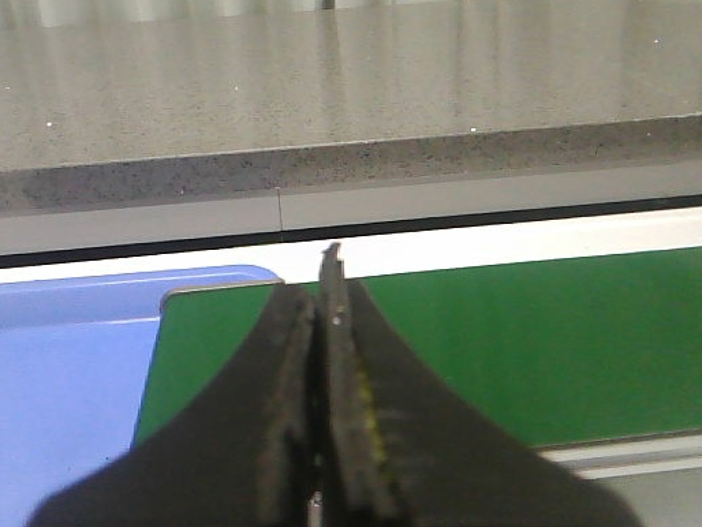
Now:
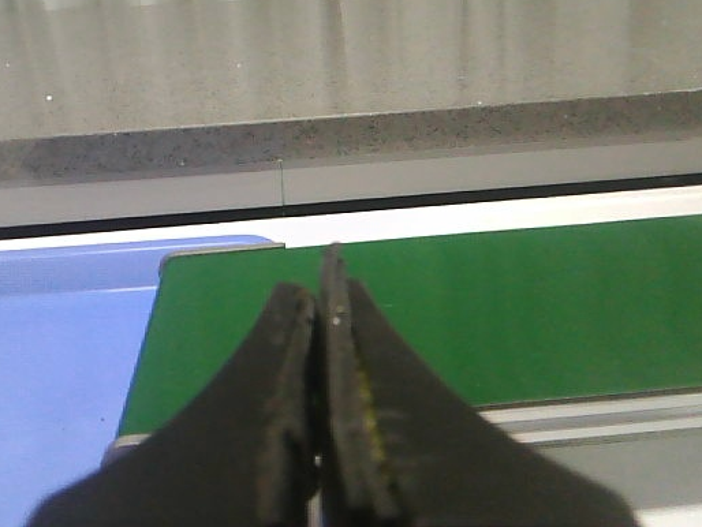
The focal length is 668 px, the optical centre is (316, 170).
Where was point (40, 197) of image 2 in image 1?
[41, 225]
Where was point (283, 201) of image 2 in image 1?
[281, 226]
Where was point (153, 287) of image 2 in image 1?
[157, 318]
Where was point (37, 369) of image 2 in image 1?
[41, 403]
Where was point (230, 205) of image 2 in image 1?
[229, 231]
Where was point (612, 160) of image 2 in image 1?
[605, 184]
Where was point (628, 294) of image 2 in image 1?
[618, 332]
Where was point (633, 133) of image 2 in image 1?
[624, 158]
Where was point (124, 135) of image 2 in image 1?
[125, 165]
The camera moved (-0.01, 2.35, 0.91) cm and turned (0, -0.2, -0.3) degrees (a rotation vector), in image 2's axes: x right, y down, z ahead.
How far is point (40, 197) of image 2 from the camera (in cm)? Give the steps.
Same point in image 1: (41, 225)
Lens distortion: small
With the camera's turn undone = (41, 225) rotated by (0, 0.2, 0.3) degrees = (43, 223)
Disparity in y = 223 - 197 = 26 px
Pixels from centre = 223 - 170 = 53 px
Depth = (focal length * move down - pixels from centre * move ahead) / disparity = (668 * 2.35 - 53 * 0.91) / 26 = (1569.8 - 48.23) / 26 = 1521.57 / 26 = 58.5 cm
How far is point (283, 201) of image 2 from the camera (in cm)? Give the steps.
Same point in image 1: (281, 226)
Lens distortion: small
With the camera's turn undone = (281, 226) rotated by (0, 0.2, 0.3) degrees = (283, 226)
Disparity in y = 226 - 201 = 25 px
Pixels from centre = 226 - 170 = 56 px
Depth = (focal length * move down - pixels from centre * move ahead) / disparity = (668 * 2.35 - 56 * 0.91) / 25 = (1569.8 - 50.96) / 25 = 1518.84 / 25 = 60.8 cm
